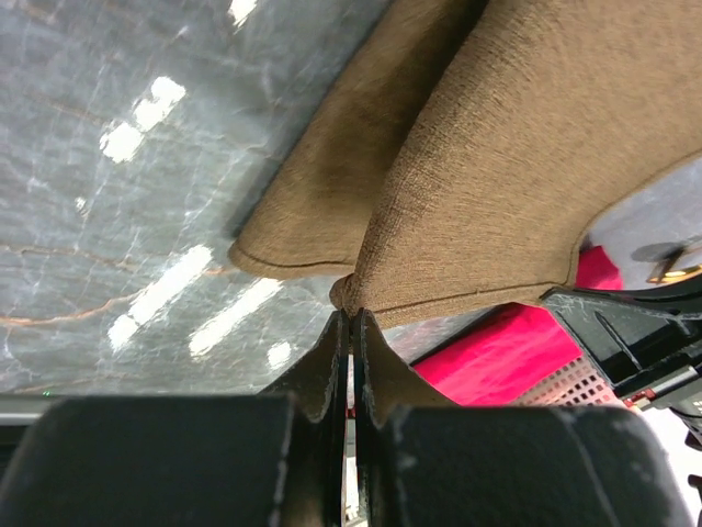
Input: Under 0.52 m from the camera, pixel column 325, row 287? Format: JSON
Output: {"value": true}
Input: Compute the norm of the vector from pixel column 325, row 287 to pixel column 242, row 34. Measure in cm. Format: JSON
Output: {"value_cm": 14.8}
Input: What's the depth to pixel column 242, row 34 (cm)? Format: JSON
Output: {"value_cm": 12.4}
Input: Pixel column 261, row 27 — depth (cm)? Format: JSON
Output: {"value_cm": 12.4}
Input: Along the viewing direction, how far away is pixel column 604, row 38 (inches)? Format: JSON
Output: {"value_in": 6.6}
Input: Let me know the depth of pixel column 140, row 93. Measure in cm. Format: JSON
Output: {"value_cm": 12.6}
